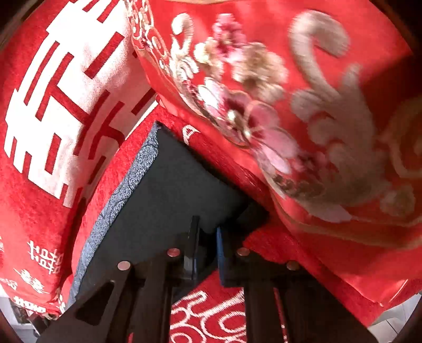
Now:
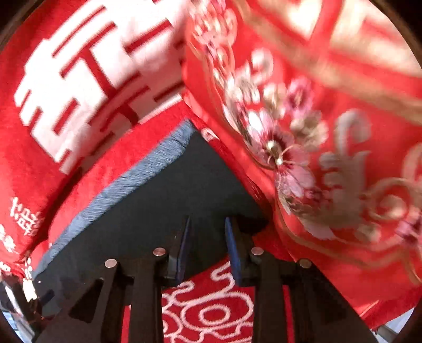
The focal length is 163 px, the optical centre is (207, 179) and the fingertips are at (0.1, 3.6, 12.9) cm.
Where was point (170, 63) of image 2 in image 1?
[134, 73]
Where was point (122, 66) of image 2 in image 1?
[89, 90]
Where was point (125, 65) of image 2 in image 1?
[91, 88]
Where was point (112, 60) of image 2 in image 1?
[79, 88]
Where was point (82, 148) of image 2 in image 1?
[78, 179]
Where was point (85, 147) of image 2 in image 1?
[80, 178]
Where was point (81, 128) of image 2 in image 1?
[70, 161]
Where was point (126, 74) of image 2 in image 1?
[95, 97]
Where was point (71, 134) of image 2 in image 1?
[62, 168]
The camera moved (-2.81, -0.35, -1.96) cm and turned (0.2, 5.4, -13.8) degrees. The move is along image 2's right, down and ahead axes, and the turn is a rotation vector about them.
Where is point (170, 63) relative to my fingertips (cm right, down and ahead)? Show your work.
In image 1: (134, 73)
Lens distortion: too large to triangulate
Estimated depth ≈ 20.2 cm
Right of the camera ≈ -5.7 cm
Down from the camera ≈ -18.2 cm
Offset = (right, down, depth) − fingertips = (-5.7, -18.2, 20.2) − (0.1, 3.6, 12.9) = (-5.8, -21.8, 7.3) cm
Between the fingers? no
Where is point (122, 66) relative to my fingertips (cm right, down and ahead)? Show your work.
In image 1: (89, 90)
Lens distortion: too large to triangulate
Estimated depth ≈ 17.0 cm
Right of the camera ≈ -12.3 cm
Down from the camera ≈ -16.6 cm
Offset = (right, down, depth) − fingertips = (-12.3, -16.6, 17.0) − (0.1, 3.6, 12.9) = (-12.4, -20.2, 4.1) cm
Between the fingers? no
